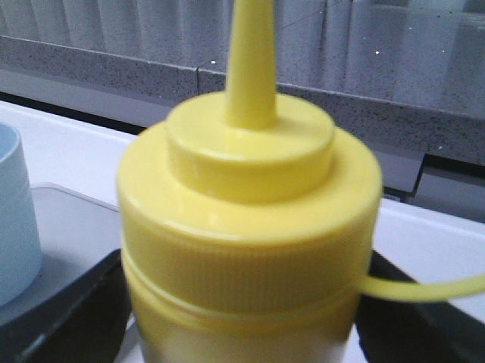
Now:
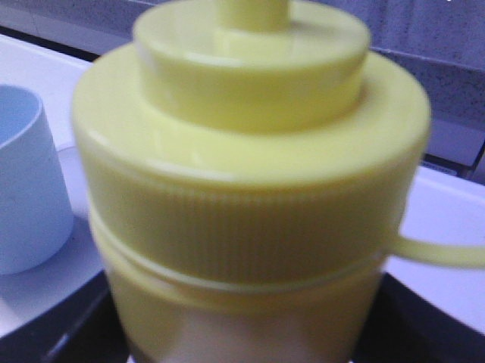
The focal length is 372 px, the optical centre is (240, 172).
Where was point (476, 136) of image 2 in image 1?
[412, 165]
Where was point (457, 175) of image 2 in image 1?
[400, 200]
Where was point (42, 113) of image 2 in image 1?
[19, 144]
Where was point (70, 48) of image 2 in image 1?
[25, 100]
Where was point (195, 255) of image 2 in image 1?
moved
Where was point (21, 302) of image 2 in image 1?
out of view
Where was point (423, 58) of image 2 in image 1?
[361, 98]
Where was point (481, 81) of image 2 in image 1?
[411, 115]
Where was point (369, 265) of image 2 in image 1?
moved
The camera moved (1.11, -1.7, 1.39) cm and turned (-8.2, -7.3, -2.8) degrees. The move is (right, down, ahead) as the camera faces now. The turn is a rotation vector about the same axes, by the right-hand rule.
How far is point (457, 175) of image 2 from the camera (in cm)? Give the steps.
Same point in image 1: (400, 200)
Lens distortion: small
With the camera's turn undone = (400, 200) rotated by (8.2, 7.3, 2.8) degrees = (459, 156)
Parallax in y = 156 - 175 = -19 px
Pixels from centre = 156 - 172 = -16 px
Depth = (focal length · move down - pixels from centre · move ahead) / parallax = (372 · (-1.7) - (-16) · 1.39) / (-19) = (-632.4 - (-22.24)) / (-19) = -610.16 / (-19) = 32.1 cm
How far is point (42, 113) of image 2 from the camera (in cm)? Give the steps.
Same point in image 1: (19, 144)
Lens distortion: small
With the camera's turn undone = (19, 144) rotated by (8.2, 7.3, 2.8) degrees = (78, 84)
Parallax in x = 78 - 42 = 36 px
Pixels from centre = 78 - 240 = -162 px
Depth = (focal length · move right - pixels from centre · move ahead) / parallax = (372 · 1.11 - (-162) · 1.39) / 36 = (412.92 - (-225.18)) / 36 = 638.1 / 36 = 17.7 cm
